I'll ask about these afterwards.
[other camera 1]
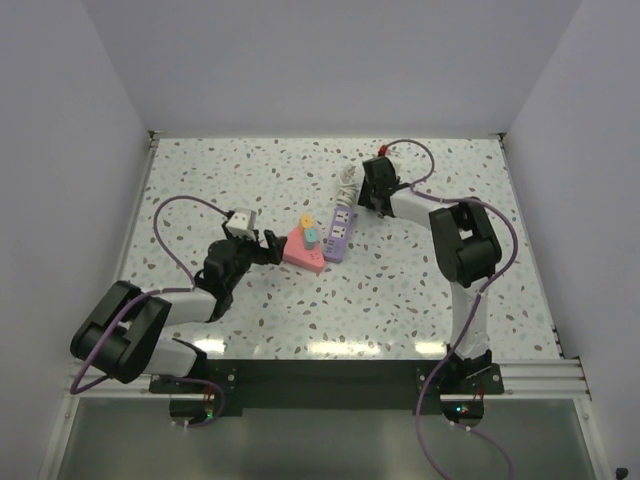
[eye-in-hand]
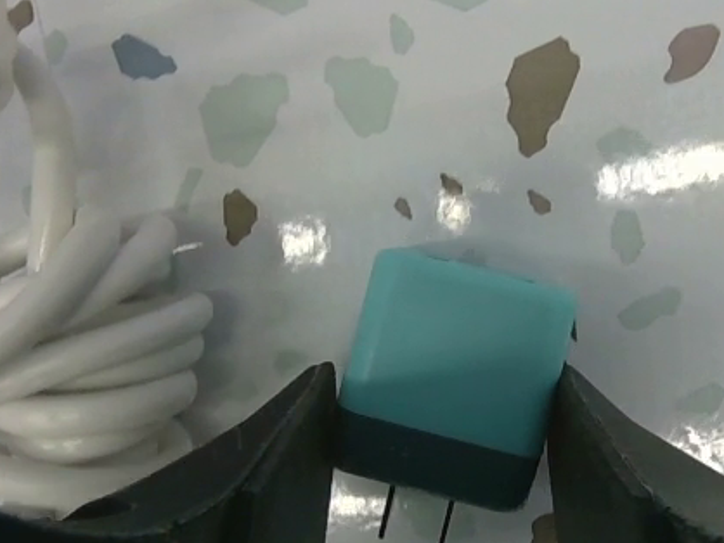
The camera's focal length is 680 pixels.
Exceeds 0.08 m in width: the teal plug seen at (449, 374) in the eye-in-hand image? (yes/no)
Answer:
no
